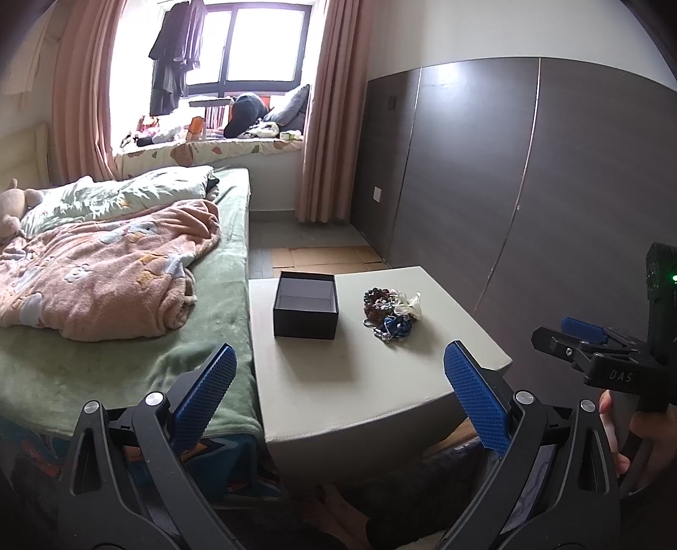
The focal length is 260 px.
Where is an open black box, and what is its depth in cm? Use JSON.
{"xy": [306, 310], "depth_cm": 41.8}
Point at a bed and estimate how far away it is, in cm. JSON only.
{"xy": [127, 339], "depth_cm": 33.8}
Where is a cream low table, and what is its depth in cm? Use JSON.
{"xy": [351, 381], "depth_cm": 36.4}
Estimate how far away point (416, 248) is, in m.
1.316
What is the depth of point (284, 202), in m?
2.002
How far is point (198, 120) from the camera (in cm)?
152.1
